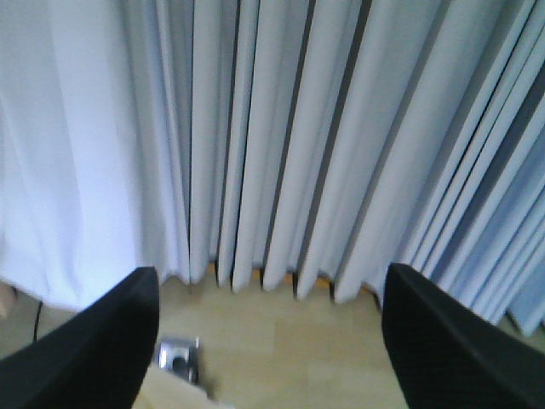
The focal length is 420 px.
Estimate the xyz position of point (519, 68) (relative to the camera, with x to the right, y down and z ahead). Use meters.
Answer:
(0.575, -0.288, 1.006)

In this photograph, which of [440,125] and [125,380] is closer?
[125,380]

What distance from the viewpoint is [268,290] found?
1.436m

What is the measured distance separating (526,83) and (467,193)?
0.987 ft

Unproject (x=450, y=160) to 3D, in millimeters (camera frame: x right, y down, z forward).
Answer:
(438, -75, 1068)

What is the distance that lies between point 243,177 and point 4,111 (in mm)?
556

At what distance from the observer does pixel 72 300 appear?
46.24 inches

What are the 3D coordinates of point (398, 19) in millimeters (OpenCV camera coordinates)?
(267, -375, 929)

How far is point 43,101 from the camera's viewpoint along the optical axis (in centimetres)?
89.7

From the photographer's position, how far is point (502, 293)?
1341 mm

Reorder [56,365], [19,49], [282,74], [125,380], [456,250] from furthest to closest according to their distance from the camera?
[456,250]
[282,74]
[19,49]
[125,380]
[56,365]

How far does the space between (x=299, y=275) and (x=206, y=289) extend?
314mm

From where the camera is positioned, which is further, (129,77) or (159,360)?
(159,360)

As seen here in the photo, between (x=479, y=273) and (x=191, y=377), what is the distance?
893mm

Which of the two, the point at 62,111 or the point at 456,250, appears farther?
the point at 456,250

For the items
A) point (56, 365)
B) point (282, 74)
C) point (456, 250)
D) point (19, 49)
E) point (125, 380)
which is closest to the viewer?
point (56, 365)

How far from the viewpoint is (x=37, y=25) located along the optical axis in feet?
2.681

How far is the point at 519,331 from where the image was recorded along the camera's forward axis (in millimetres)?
1438

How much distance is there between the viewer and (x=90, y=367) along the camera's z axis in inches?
3.01

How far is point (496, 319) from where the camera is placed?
1446 millimetres

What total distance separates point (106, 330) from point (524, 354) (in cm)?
7.8

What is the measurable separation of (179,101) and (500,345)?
3.309 feet

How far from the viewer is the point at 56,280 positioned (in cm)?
112.2
